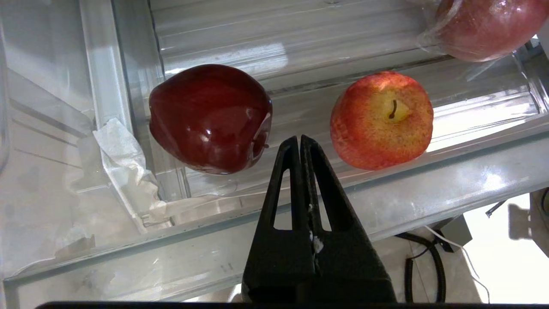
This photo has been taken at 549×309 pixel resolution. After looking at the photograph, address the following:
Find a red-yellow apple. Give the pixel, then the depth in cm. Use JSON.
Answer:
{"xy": [381, 119], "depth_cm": 18.9}

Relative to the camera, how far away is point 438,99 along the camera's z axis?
0.284 m

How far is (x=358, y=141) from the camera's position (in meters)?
0.194

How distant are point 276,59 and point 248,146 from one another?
121 mm

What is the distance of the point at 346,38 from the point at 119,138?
226 millimetres

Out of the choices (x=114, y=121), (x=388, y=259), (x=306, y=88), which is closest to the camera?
(x=114, y=121)

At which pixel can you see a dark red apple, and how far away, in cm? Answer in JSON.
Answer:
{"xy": [210, 118], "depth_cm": 17.9}

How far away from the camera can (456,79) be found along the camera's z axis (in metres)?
0.291

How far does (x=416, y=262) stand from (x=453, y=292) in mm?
175

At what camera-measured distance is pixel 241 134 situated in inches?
7.30

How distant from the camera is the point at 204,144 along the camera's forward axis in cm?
18.3

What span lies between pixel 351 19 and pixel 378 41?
0.116 ft

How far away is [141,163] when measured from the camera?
0.193 metres

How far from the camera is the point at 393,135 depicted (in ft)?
0.617

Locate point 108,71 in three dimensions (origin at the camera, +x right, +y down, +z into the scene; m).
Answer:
(-0.116, -0.060, 0.198)

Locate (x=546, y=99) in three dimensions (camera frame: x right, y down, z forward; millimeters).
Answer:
(286, -59, 289)

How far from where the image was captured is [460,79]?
0.957 ft

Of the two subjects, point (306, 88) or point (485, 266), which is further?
point (485, 266)

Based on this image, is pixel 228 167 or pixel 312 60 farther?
pixel 312 60
